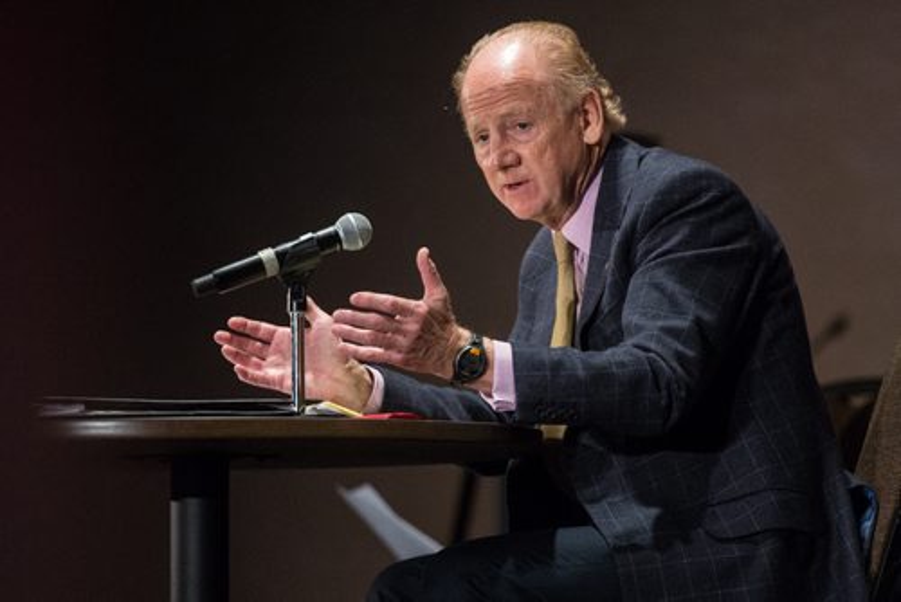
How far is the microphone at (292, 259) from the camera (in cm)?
500.2
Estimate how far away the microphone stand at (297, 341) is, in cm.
503.9
